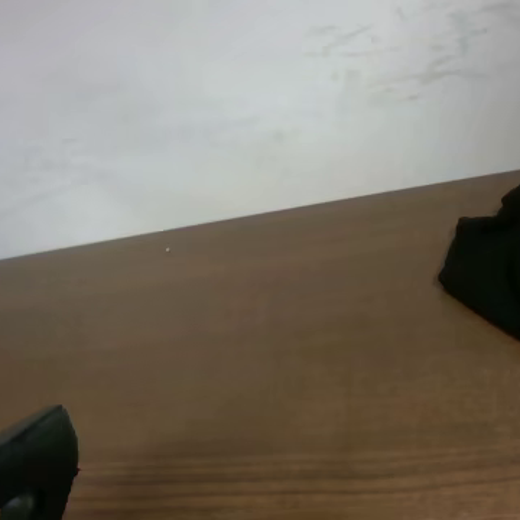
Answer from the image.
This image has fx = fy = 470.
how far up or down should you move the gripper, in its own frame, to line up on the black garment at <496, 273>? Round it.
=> Move 9 centimeters down.
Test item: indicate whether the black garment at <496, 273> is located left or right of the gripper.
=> The answer is right.
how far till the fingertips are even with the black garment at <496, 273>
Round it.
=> 26 centimeters forward.
